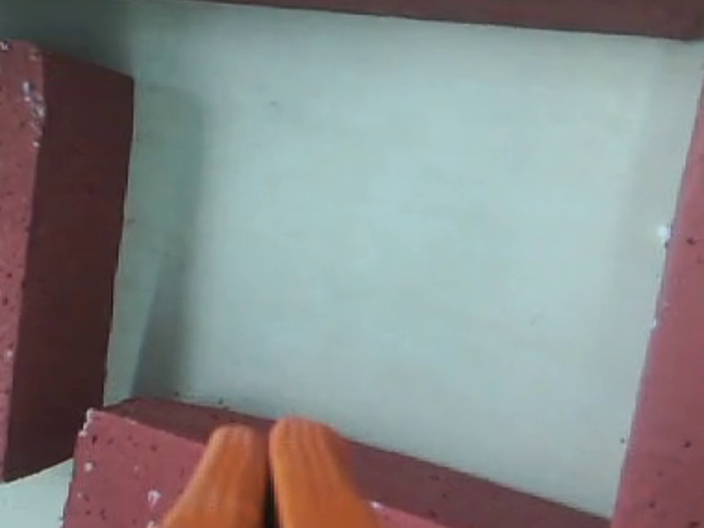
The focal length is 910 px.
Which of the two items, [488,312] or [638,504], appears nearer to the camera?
[638,504]

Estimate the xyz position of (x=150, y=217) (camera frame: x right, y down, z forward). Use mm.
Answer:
(-62, -14, 278)

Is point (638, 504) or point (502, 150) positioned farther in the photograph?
point (502, 150)

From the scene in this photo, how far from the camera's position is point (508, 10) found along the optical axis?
0.759 ft

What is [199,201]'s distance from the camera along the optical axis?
0.273 meters

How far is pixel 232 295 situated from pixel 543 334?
90 millimetres

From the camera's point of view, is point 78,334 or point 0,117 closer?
point 0,117

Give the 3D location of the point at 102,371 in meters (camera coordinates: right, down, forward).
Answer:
(-0.077, 0.033, 0.279)

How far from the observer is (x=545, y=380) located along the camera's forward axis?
9.64 inches

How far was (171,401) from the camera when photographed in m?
0.274

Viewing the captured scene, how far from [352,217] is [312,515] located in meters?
0.173

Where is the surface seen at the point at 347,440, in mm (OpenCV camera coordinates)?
(-1, 50, 259)

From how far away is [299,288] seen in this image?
26.4 cm

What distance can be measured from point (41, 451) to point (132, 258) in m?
0.064

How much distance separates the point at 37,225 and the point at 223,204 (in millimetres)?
57

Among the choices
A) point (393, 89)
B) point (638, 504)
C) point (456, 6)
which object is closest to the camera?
point (638, 504)

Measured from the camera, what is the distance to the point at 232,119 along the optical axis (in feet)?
0.887

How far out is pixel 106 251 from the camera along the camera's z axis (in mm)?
272

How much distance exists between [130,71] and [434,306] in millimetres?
119

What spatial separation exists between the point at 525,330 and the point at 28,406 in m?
0.135

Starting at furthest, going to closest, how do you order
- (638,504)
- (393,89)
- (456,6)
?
(393,89) → (456,6) → (638,504)

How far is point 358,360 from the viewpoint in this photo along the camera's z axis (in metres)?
0.259

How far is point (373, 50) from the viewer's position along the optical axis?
0.848ft
